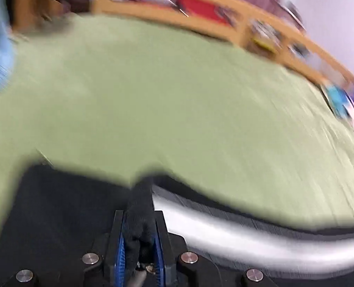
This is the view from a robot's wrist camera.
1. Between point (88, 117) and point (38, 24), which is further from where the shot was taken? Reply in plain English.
Point (38, 24), it's more distant.
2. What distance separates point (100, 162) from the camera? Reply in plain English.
Its depth is about 27.5 cm.
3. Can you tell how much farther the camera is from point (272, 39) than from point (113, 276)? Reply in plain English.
Around 152.7 cm, I think.
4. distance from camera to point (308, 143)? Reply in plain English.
It's about 53.0 cm away.
